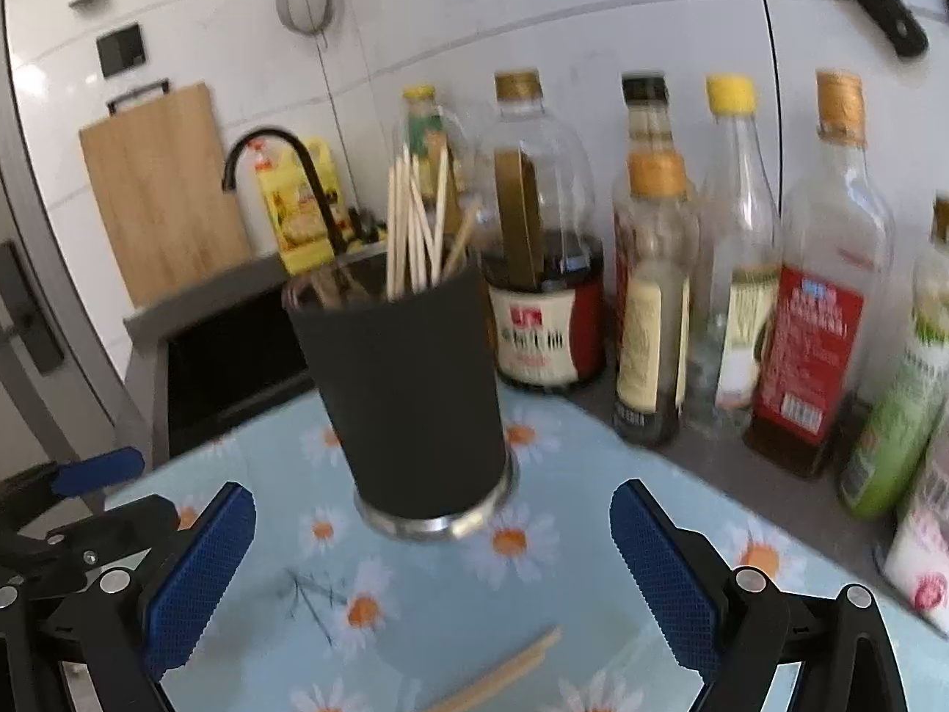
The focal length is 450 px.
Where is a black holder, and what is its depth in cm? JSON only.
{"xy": [405, 380], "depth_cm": 22.5}
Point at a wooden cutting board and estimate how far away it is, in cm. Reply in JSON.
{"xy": [153, 158], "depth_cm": 63.7}
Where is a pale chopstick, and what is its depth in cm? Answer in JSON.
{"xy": [520, 666], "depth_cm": 19.2}
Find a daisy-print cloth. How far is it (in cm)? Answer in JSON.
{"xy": [340, 629], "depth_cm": 22.9}
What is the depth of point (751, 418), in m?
0.264
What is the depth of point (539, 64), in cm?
34.9
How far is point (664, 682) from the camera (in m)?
0.159
